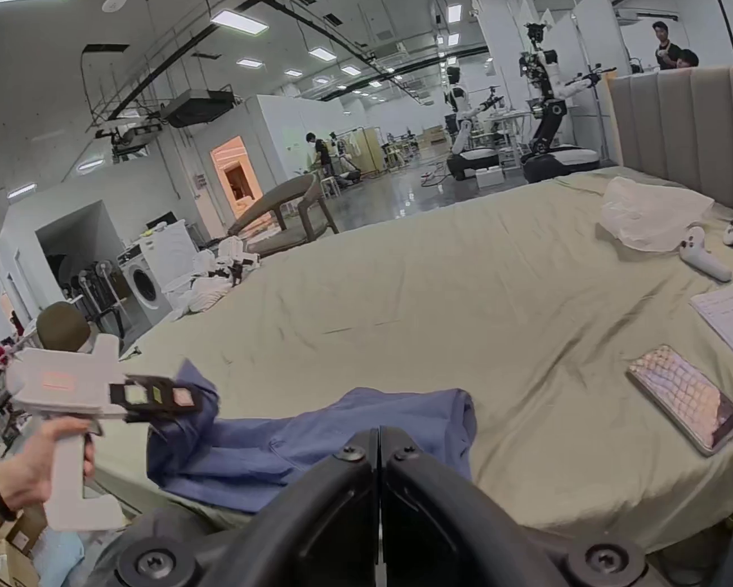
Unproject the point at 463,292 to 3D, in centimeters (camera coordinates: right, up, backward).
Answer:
(17.8, 0.3, -57.1)

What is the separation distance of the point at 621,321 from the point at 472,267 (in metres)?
0.339

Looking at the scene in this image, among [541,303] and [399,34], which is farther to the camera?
[399,34]

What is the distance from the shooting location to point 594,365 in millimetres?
311

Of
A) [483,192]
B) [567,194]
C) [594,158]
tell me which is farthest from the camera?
[483,192]

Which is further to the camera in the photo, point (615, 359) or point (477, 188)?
point (477, 188)

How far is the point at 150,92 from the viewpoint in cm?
560.2

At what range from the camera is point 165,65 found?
12.936ft

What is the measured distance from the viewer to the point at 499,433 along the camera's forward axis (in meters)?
0.296

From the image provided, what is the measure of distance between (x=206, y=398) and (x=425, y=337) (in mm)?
330

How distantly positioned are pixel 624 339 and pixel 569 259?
252 millimetres

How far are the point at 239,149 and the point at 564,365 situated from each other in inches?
325.76

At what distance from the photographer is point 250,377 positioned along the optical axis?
22.12 inches

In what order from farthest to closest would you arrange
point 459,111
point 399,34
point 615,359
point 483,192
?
point 399,34, point 459,111, point 483,192, point 615,359

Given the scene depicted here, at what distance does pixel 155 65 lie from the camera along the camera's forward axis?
5.257 meters

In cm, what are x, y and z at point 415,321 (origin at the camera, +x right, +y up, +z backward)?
(8.4, -4.9, -54.1)

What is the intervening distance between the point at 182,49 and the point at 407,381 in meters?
6.264

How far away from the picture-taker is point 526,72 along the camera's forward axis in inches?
82.52

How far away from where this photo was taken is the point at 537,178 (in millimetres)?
2346

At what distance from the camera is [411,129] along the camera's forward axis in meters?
6.810

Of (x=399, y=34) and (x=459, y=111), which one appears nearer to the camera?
(x=459, y=111)

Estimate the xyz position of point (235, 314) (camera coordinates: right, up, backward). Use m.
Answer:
(-0.389, -0.063, -0.902)

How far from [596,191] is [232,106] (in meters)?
8.250
